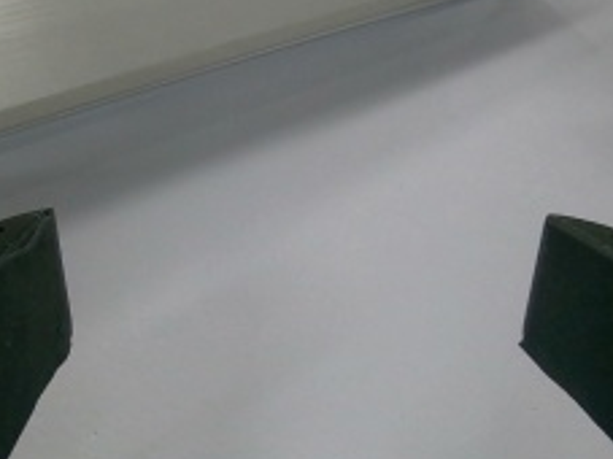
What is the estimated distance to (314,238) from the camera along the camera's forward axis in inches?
8.78

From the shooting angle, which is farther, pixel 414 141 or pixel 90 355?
pixel 414 141

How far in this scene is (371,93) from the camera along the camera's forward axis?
284 mm

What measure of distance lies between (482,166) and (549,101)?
0.079 metres

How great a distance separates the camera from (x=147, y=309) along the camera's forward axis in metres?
0.184

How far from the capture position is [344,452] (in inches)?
7.00

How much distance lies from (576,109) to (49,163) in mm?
270

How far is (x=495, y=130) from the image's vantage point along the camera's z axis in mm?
296

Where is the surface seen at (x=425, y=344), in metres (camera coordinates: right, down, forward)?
(0.042, 0.041, 0.211)

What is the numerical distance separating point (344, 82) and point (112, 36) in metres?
0.108

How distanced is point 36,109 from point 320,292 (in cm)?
11.9

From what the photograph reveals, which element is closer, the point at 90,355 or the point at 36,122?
the point at 90,355

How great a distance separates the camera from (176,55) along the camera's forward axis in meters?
0.236

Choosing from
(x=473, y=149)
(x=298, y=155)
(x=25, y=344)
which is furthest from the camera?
(x=473, y=149)

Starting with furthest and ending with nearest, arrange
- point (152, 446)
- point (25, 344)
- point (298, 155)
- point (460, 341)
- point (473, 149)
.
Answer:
1. point (473, 149)
2. point (298, 155)
3. point (460, 341)
4. point (152, 446)
5. point (25, 344)

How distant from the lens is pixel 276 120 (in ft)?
0.832

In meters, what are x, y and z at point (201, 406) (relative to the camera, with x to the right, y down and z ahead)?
(-0.032, 0.053, 0.171)

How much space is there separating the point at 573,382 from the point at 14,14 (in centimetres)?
22.5

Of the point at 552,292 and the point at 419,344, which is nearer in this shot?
the point at 552,292

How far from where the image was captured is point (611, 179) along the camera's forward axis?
30.3 centimetres

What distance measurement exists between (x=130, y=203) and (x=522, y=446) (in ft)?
0.519

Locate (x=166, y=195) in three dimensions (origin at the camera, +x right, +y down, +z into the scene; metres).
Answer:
(-0.052, -0.012, 0.213)

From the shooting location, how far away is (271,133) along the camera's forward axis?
248mm
